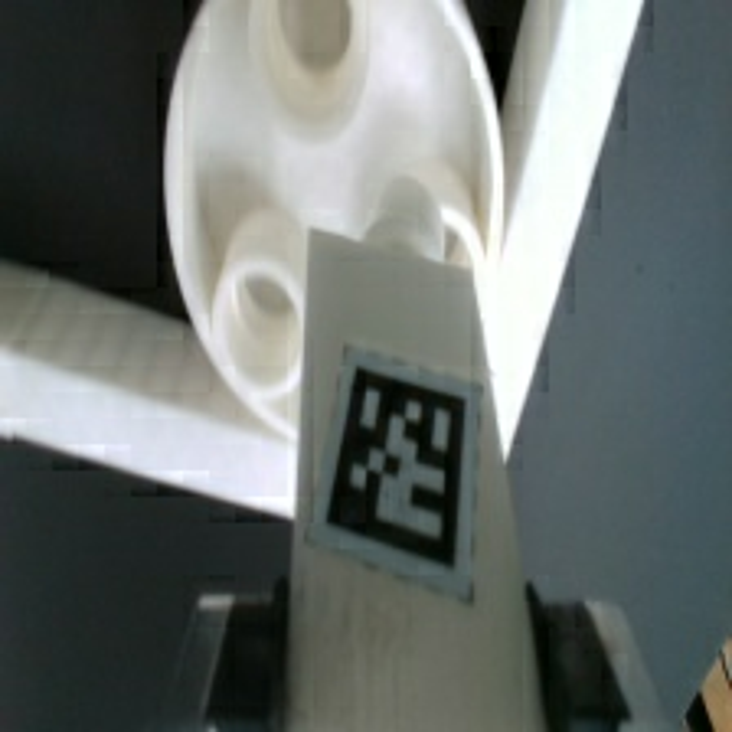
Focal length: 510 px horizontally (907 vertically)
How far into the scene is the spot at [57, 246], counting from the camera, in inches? about 7.5 inches
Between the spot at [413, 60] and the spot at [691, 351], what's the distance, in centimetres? about 13.7 centimetres
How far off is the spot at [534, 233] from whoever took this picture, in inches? about 6.3 inches
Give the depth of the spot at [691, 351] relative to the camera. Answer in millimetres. about 211 millimetres
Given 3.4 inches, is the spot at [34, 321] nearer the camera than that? nope
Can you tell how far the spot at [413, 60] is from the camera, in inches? about 6.3 inches
